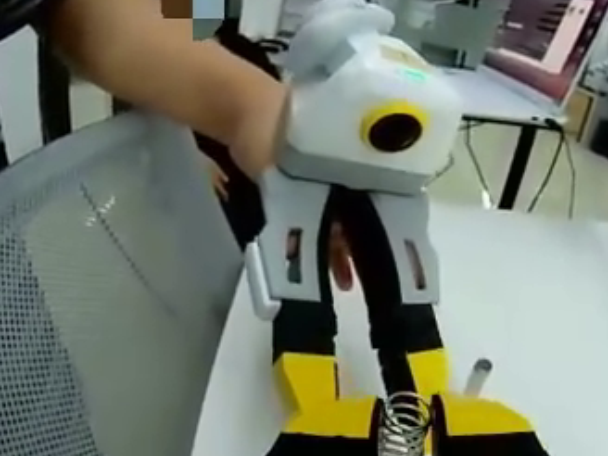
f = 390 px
### In this picture, how far from the camera is the spot at pixel (401, 353)?
1. 0.076 m 2. 0.156 m
2.

### Find the distance between the spot at pixel (401, 353) and the spot at pixel (260, 342).
1. 0.040 m 2. 0.084 m 3. 0.019 m 4. 0.176 m
4.

### depth of the spot at pixel (249, 418)
1. 0.457 m 2. 0.245 m 3. 0.852 m
2.

### When you look at this picture and think about how far things are from the camera, which would you say is nearer, the spot at pixel (547, 93) or the spot at pixel (360, 152)?
1. the spot at pixel (547, 93) 2. the spot at pixel (360, 152)
2.

### I'd like to know which is nearer the camera: the spot at pixel (293, 245) or the spot at pixel (260, 342).
1. the spot at pixel (293, 245) 2. the spot at pixel (260, 342)
1.

### Depth estimate for the spot at pixel (319, 240), please.
1. 0.350 m 2. 0.175 m
2.

### Estimate how far the spot at pixel (293, 245) lies from the spot at pixel (249, 418) in the physical scene.
1. 0.243 m 2. 0.147 m
2.

